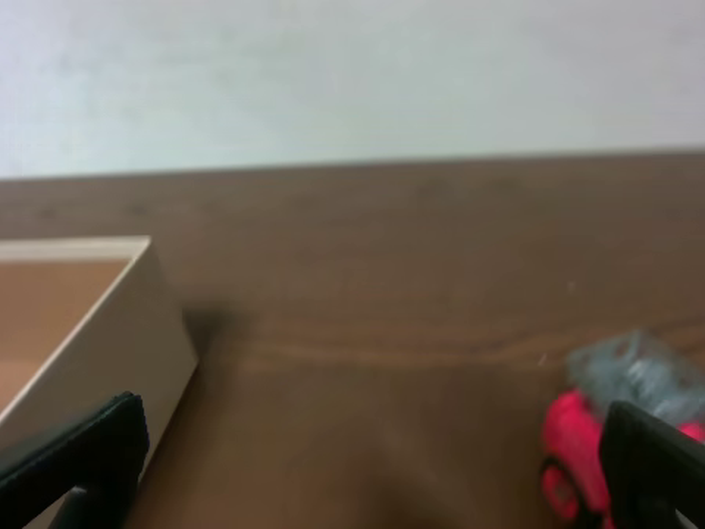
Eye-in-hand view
The spot at <251, 409> sits 29.4 cm from the camera.
Between the spot at <370, 341> and the truck at <575, 435>, the more distant from the lens is the spot at <370, 341>.
distance from the spot at <442, 112> to the truck at <575, 435> is roughly 42.6 cm
The image puts the spot at <442, 112> at a depth of 54.6 cm.
